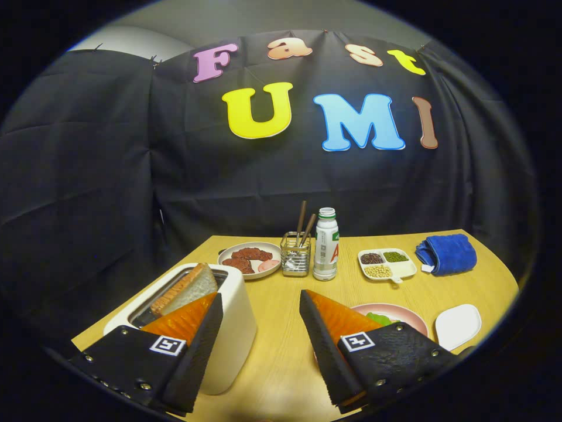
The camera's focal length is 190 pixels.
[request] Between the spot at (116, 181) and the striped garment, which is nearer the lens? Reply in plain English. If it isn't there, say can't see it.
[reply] can't see it
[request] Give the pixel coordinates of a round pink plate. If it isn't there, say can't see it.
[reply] (405, 313)
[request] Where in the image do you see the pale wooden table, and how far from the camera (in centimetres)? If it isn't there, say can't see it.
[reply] (279, 357), 23cm
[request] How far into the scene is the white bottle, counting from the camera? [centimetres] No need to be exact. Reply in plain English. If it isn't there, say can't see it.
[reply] Measured from the camera, the white bottle is 42cm away.
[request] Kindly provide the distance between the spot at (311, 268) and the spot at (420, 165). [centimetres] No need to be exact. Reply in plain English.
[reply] Straight-line distance, the spot at (311, 268) to the spot at (420, 165): 70cm.
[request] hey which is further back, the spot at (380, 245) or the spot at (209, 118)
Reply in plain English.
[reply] Of the pair the spot at (380, 245) and the spot at (209, 118), the one farther out is the spot at (209, 118).
